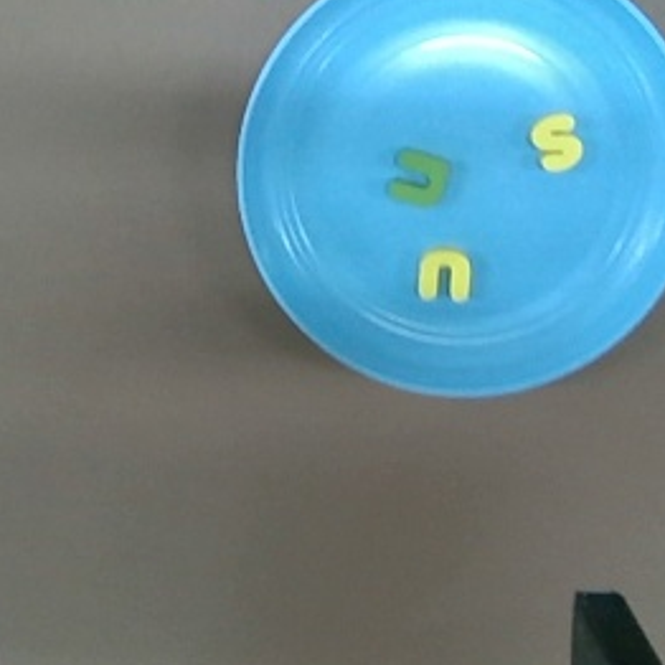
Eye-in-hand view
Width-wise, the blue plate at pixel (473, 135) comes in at 197 mm.
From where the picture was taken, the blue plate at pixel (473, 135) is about 437 mm away.
